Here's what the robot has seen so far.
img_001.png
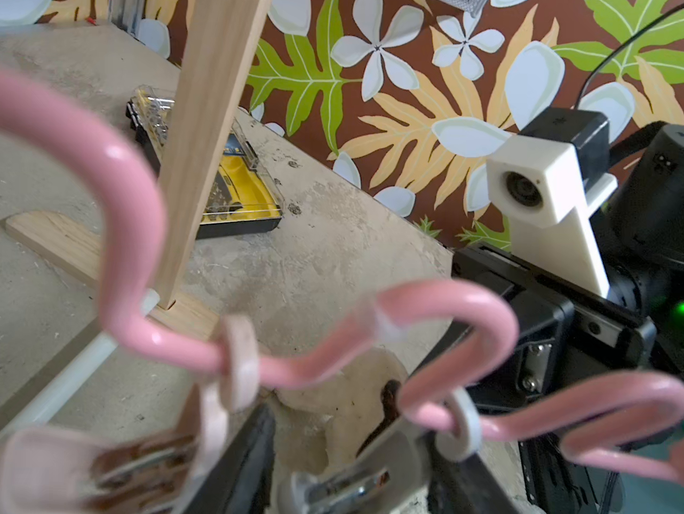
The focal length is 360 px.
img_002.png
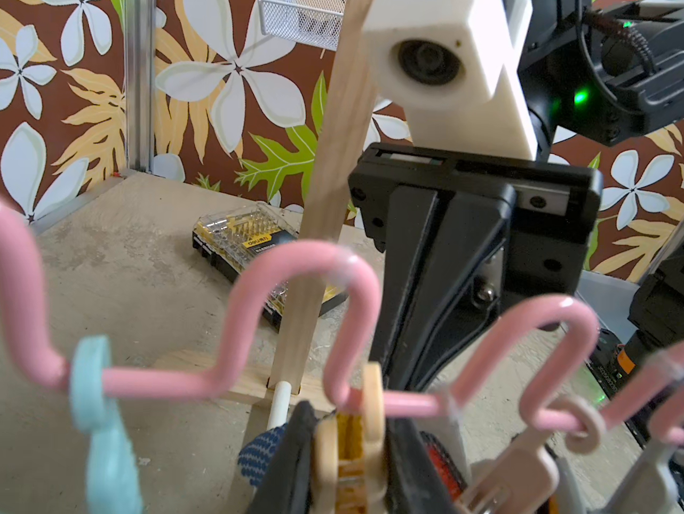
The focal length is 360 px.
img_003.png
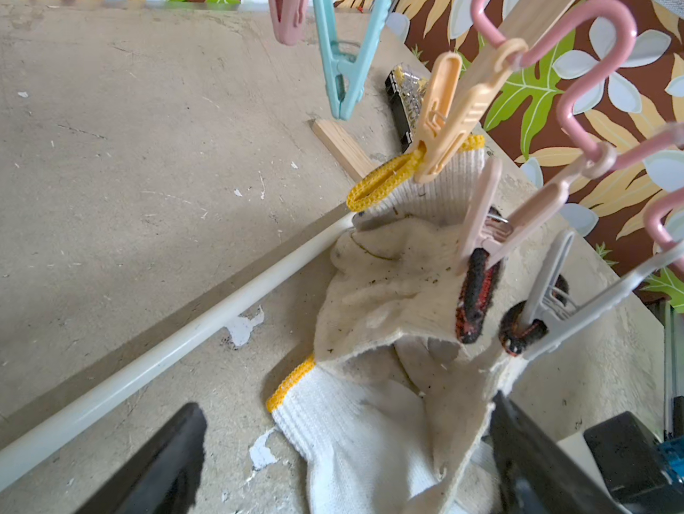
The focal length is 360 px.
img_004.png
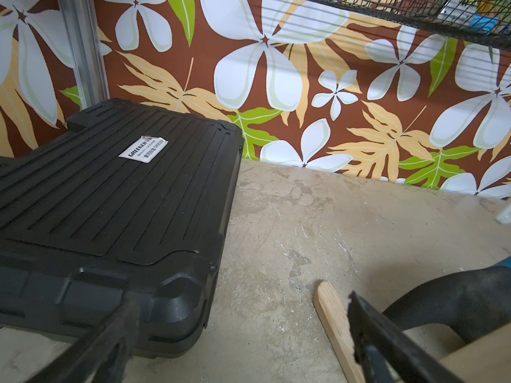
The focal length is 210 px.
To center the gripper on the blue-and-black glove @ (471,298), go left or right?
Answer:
Right!
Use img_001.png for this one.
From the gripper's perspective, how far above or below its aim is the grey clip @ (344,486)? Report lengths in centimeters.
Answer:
Offset is 0.6 cm down.
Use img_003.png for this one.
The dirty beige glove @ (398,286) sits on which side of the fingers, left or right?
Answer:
I'm going with right.
